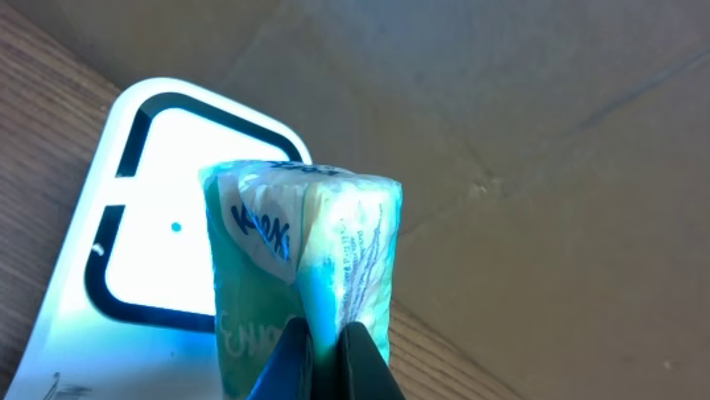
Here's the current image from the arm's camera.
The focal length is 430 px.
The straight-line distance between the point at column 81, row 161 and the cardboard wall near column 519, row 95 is 0.224 m.
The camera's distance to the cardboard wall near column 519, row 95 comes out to 0.203 m.
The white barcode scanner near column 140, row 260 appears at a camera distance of 0.143 m.
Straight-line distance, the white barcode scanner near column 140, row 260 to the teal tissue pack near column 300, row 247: 0.086 m.
